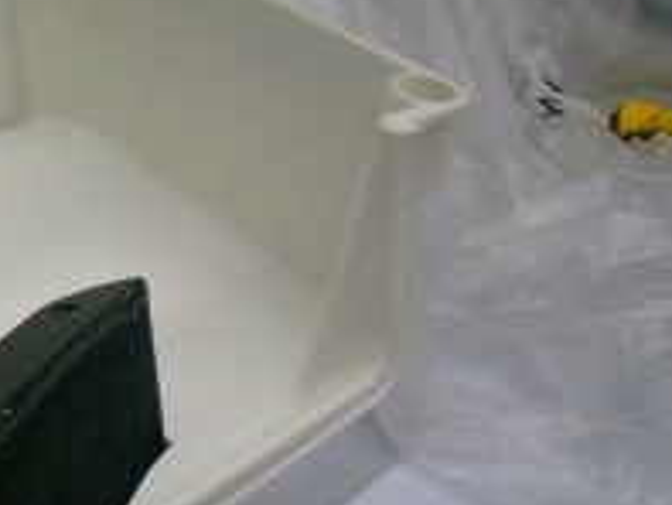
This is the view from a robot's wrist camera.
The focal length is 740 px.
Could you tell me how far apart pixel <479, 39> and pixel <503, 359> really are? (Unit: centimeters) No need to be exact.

10 centimeters

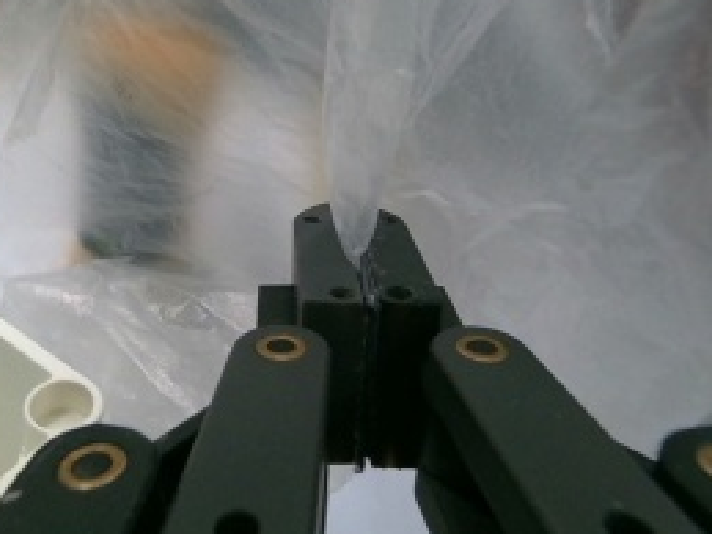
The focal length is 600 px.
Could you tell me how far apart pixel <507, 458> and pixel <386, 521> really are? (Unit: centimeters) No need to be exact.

20 centimeters

